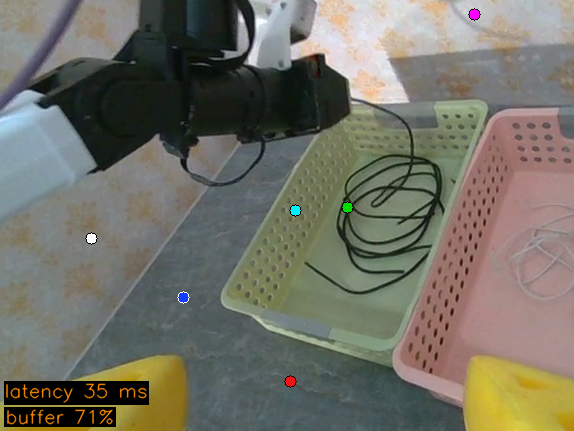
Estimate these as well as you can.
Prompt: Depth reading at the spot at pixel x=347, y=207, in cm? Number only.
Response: 62.8

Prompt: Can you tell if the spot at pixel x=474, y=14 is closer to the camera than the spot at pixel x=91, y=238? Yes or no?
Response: yes

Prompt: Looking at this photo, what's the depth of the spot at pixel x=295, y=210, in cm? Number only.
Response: 59.9

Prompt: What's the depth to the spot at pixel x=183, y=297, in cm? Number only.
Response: 68.4

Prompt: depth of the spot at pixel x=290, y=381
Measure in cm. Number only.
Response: 52.1

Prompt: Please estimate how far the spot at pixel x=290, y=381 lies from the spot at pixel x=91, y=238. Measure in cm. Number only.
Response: 41.5

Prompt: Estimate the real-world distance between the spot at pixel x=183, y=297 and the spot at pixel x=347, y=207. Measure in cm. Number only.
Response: 25.0

